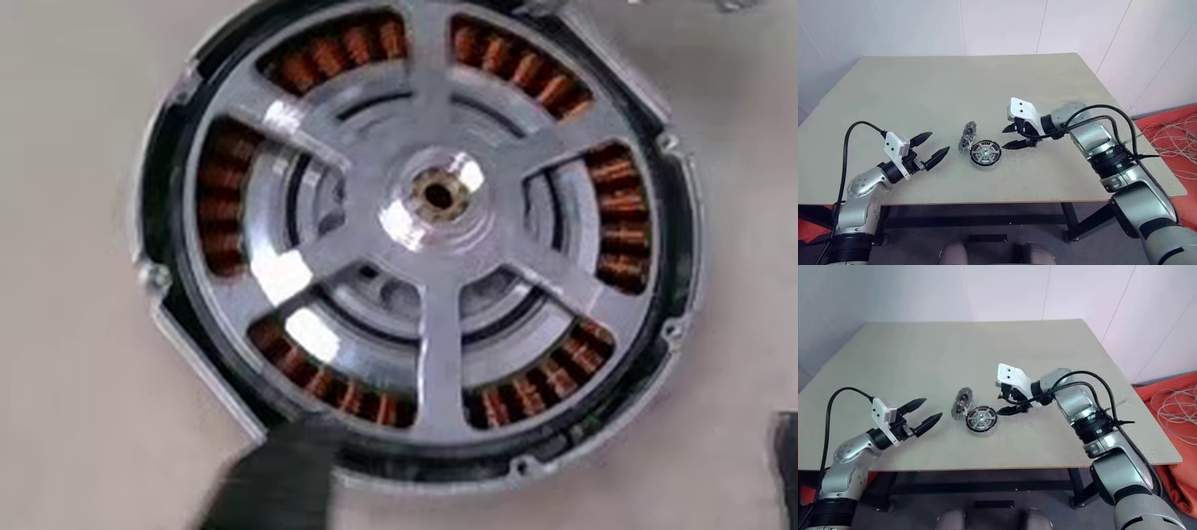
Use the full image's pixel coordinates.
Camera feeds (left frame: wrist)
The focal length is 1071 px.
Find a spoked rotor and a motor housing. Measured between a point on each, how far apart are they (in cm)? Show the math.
Spoked rotor: at (437, 203), depth ≈ 17.4 cm
Motor housing: at (624, 218), depth ≈ 17.8 cm
Difference across the image ≈ 3.1 cm
Depth difference = 17.8 - 17.4 = 0.4 cm
Total distance = sqrt(difference across the image^2 + depth difference^2) = sqrt(3.1^2 + 0.4^2) = 3.1 cm
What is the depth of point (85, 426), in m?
0.168
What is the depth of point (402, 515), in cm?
16.9
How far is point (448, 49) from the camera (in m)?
0.179
